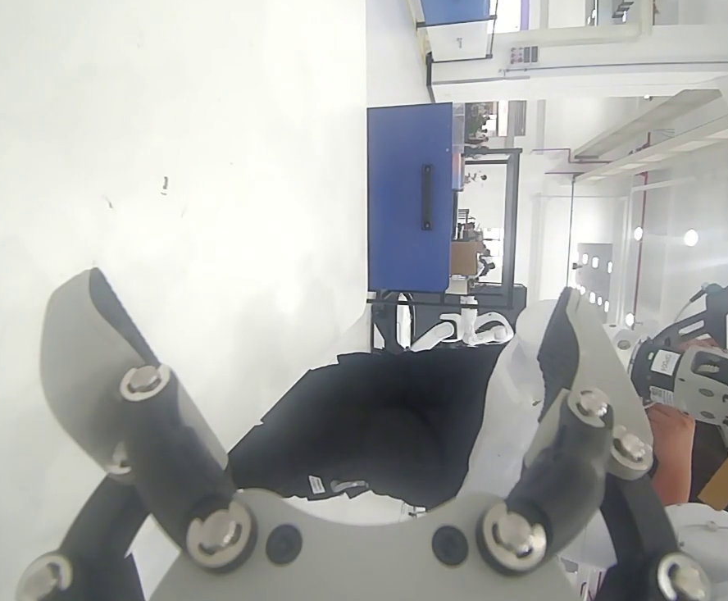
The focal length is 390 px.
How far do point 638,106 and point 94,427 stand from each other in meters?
8.303

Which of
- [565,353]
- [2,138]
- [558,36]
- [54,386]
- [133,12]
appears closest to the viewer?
[54,386]

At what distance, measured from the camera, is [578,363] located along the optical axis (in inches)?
3.75

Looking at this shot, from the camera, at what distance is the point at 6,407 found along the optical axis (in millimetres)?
157

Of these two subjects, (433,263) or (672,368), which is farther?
(433,263)

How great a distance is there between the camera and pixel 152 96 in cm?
22.2

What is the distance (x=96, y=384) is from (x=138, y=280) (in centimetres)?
16.6

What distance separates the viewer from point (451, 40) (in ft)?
17.162

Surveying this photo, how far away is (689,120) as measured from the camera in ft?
18.398

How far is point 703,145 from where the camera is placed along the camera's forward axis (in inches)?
217.43

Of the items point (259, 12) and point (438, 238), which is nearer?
point (259, 12)

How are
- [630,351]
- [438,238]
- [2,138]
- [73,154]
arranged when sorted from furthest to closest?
[438,238] > [630,351] > [73,154] > [2,138]

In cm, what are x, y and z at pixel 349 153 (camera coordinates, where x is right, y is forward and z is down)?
(-2.3, 60.6, -23.2)

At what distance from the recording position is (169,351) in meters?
0.249

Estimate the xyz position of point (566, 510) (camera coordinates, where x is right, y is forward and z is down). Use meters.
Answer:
(0.035, 0.067, 0.036)

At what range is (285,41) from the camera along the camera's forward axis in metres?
0.374

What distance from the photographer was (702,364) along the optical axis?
13.49 inches

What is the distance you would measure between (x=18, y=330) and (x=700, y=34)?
7.074 meters

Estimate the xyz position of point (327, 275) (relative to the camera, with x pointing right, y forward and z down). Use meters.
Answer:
(-0.049, 0.532, -0.035)

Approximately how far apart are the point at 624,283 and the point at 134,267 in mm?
8377

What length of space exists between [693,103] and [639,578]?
7.887 m

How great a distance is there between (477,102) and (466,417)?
6.742m

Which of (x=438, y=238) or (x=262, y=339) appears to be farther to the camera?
(x=438, y=238)
